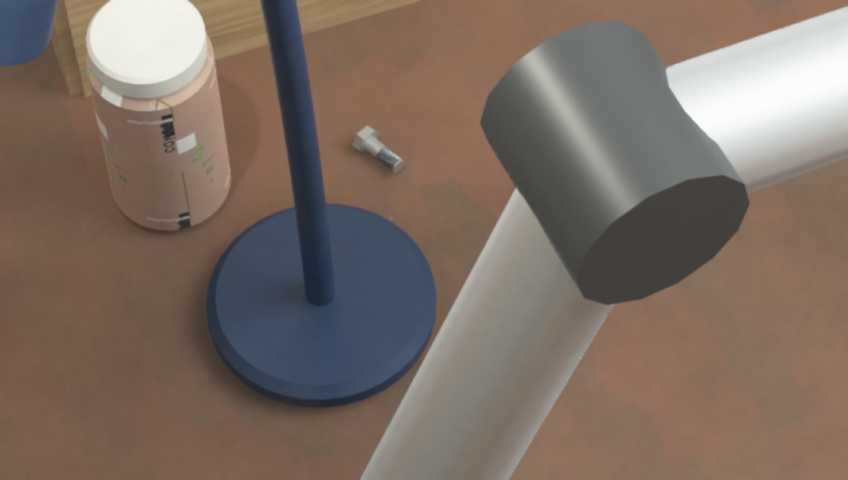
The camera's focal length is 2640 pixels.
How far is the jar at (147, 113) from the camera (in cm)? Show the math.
Real size ≈ 5.9 cm
Opposite edges: (97, 121), (220, 104)
Size in the image = √((220 − 97)² + (121 − 104)²) = 124 px
Depth = focal length × real size ÷ size in the image = 2640 × 5.9 ÷ 124 = 125.6 cm
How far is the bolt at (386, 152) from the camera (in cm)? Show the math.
Real size ≈ 2.8 cm
Opposite edges: (356, 134), (403, 163)
Size in the image = √((403 − 356)² + (163 − 134)²) = 55 px
Depth = focal length × real size ÷ size in the image = 2640 × 2.8 ÷ 55 = 134.4 cm
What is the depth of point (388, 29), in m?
1.383
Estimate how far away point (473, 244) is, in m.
1.310
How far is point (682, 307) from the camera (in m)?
1.288
